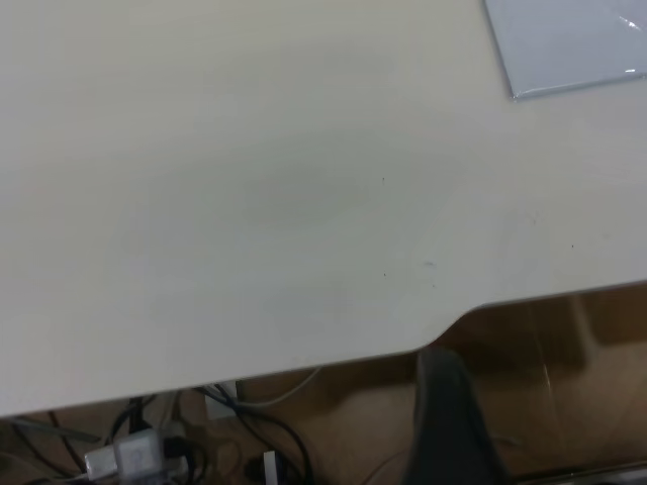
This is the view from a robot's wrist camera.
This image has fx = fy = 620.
Tell me how far into the scene the plug at 132,455 sits, measured from the camera. (in metres) Number only. -> 1.075
Compared with the point at 269,224, is the point at 221,402 farther from the camera? Answer yes or no. -> Yes
What distance separates the point at 285,77 from the camera? (in metres) Number only. -> 0.499
How far does the camera sit from the point at 186,57? (in metres) Number only. -> 0.503
Tell me how far into the scene the curved cutout at 444,329 sits, measured from the camera. (in metres) Number only. -> 0.446
Tell me the distance from the viewpoint to the point at 488,218. (in metres) Number only. -> 0.467
